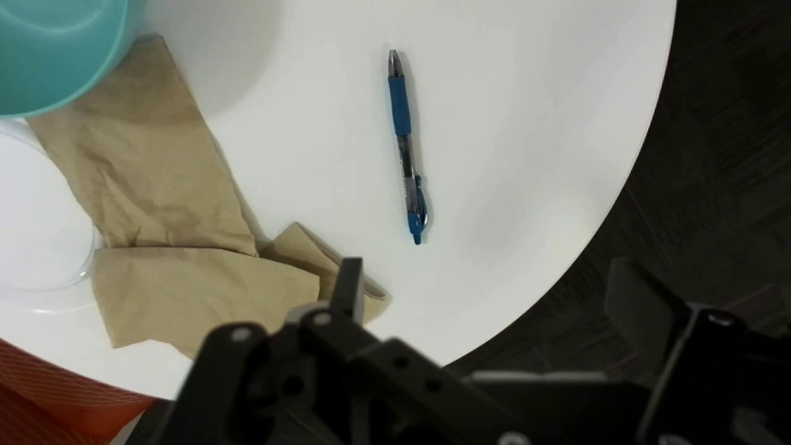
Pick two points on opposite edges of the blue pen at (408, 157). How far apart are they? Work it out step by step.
Physical span ≈ 14.4 cm
Endpoints: (392, 50), (421, 241)
Span in the image = sqrt((421 - 392)^2 + (241 - 50)^2) = 193 px
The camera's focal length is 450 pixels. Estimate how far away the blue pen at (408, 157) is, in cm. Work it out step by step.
Distance from the camera = focal length * physical span / span in the image = 450 * 14.4 / 193 = 33.6 cm
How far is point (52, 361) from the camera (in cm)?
40.2
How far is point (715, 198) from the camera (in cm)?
114.4
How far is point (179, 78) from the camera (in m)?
0.30
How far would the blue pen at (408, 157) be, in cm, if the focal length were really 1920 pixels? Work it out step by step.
Distance from the camera = focal length * physical span / span in the image = 1920 * 14.4 / 193 = 143.3 cm
